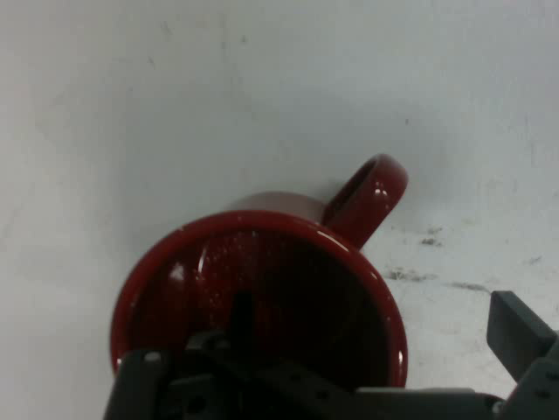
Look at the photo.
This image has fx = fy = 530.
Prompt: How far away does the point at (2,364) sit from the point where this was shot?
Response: 27.7 centimeters

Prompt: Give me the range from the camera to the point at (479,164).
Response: 23.5 centimeters

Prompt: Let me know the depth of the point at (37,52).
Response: 24.4 centimeters

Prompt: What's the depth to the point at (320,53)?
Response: 23.2 centimeters

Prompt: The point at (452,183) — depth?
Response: 23.8 centimeters

